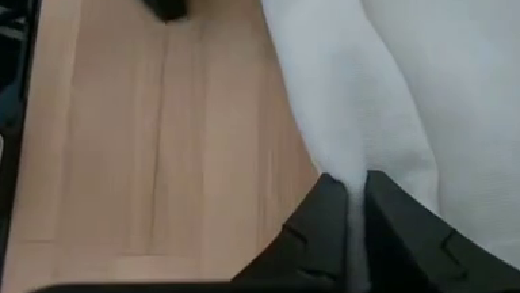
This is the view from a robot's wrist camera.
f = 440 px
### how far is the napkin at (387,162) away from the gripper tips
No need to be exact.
1cm.

